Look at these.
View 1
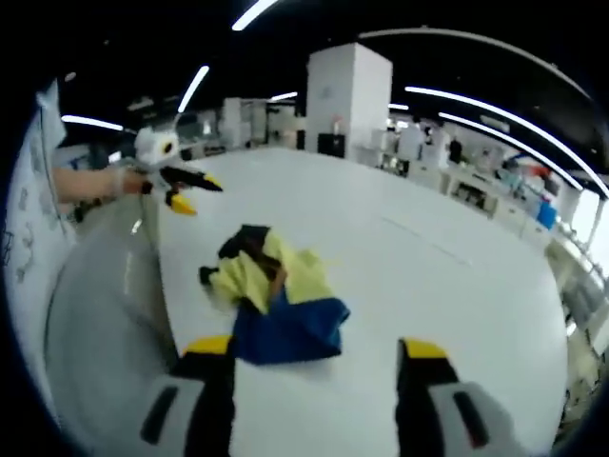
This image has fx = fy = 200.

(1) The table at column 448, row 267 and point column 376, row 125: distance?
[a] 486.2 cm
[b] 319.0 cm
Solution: b
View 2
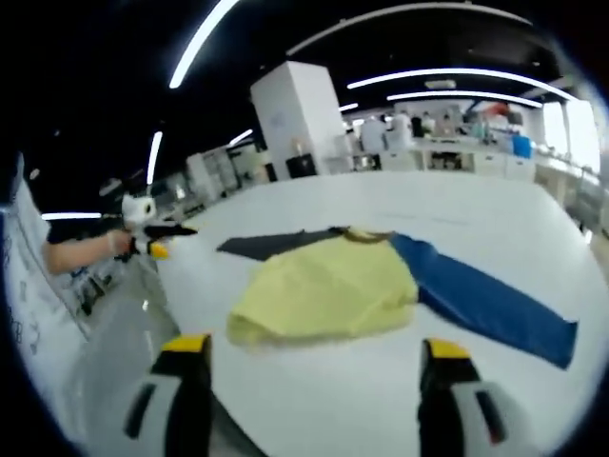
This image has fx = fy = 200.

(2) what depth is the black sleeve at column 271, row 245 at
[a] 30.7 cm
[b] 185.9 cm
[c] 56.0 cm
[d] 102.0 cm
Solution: c
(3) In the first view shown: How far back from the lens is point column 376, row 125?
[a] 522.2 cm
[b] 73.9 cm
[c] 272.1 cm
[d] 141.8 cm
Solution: c
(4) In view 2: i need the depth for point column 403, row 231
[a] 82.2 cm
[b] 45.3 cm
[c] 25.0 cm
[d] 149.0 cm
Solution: b
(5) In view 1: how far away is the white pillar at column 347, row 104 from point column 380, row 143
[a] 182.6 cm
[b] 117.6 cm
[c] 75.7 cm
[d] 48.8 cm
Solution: c
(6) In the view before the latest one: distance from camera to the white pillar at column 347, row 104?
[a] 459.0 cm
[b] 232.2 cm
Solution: b
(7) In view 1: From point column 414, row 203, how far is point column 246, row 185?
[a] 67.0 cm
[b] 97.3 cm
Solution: a
